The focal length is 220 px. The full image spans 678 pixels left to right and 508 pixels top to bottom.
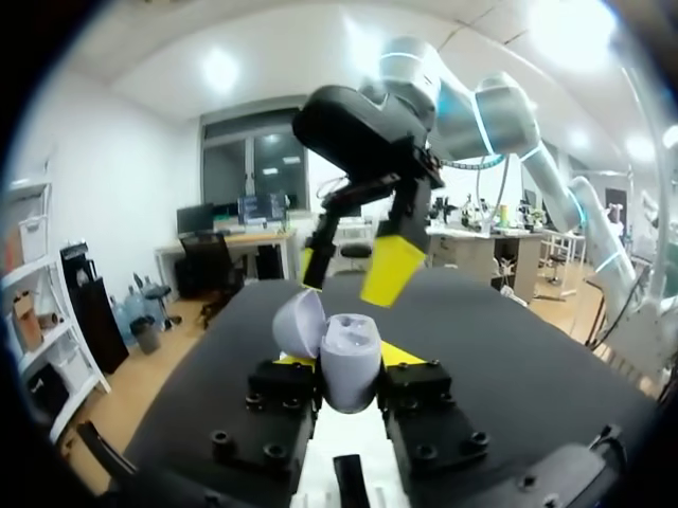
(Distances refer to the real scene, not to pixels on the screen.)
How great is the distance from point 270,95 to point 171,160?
1505mm

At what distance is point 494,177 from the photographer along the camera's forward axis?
2.49 metres

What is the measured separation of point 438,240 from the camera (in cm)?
167.3

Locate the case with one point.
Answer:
[342,355]

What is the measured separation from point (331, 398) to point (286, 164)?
294.1cm

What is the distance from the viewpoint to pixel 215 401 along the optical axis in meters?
0.20

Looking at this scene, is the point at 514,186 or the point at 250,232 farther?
the point at 514,186

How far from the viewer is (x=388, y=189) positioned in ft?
0.55

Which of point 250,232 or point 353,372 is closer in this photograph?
point 353,372

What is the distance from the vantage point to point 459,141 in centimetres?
24.8

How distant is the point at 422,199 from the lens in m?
0.12

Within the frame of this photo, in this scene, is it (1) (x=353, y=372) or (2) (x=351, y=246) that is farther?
(2) (x=351, y=246)

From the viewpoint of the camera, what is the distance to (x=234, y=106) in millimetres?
2172

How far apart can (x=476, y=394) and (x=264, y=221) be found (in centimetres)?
226.7

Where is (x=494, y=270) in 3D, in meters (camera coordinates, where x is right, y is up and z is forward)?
(1.104, -0.088, 1.438)

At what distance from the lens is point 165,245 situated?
6.409ft

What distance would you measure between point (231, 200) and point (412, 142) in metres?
3.09

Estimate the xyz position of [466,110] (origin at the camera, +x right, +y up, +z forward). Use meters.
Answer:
(0.155, 0.195, 0.215)
